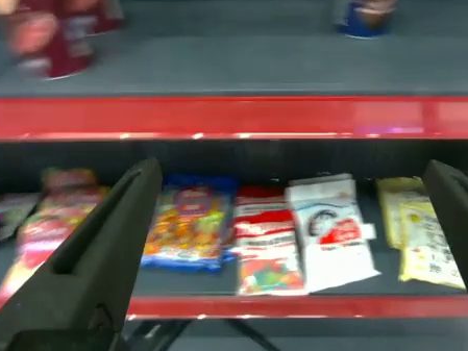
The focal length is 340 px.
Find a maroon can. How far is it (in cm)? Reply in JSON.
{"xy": [48, 41], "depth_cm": 33.2}
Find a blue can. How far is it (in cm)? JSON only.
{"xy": [364, 8], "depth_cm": 40.1}
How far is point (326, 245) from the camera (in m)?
0.658
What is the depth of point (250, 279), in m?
0.635
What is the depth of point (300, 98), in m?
0.325
